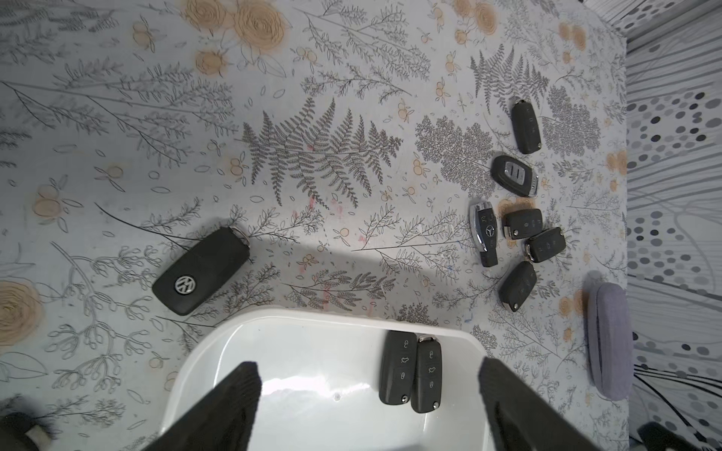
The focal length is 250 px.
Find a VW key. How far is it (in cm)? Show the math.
Position in the image: (201, 271)
Endpoints: (187, 251), (220, 287)
Size in the image = √((220 - 187)² + (287 - 251)²) = 49 px
Real size ≈ 3.5 cm
Distance from the camera = focal length · real size / size in the image = 250 · 3.5 / 49 = 17.9 cm
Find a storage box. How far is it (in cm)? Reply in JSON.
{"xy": [305, 363], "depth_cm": 22.5}
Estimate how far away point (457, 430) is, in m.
0.246
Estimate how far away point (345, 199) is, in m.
0.251
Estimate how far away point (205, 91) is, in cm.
20.8
